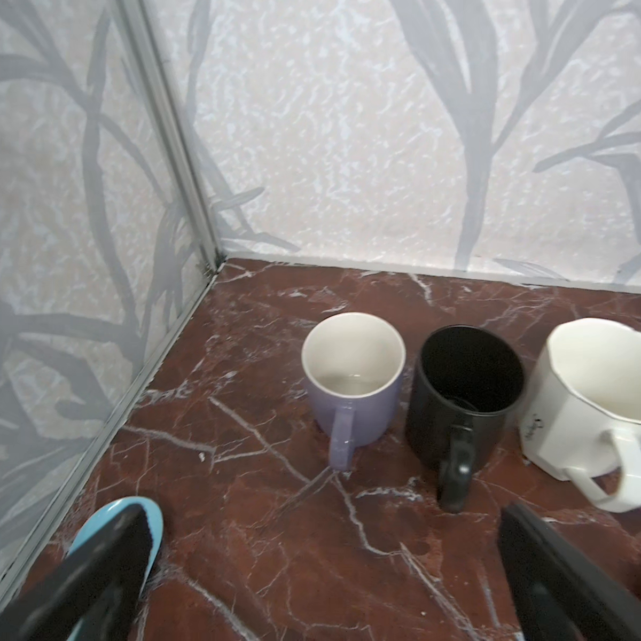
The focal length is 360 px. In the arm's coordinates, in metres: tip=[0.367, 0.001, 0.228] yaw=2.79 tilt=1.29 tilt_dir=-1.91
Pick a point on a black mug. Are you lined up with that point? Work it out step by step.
Black mug: pixel (459, 422)
Spot straight below the gripper: below the picture
Gap right in the picture ≈ 0.092 m
Gap up in the picture ≈ 0.106 m
Picture right, in the arm's axes = (cos(yaw), sin(yaw)) = (cos(2.79), sin(2.79)) = (-0.939, 0.344)
Picture up, in the arm's axes = (-sin(yaw), cos(yaw)) = (-0.344, -0.939)
Move = gap right · picture right + gap up · picture up = 0.092 · (-0.939, 0.344) + 0.106 · (-0.344, -0.939) = (-0.123, -0.068) m
New position = tip + move = (0.367, 0.001) + (-0.123, -0.068) = (0.244, -0.067) m
Length of the move = √((-0.123)² + (-0.068)²) = 0.141 m
Lined up (within 0.02 m)? 0.141 ≥ 0.02, so no
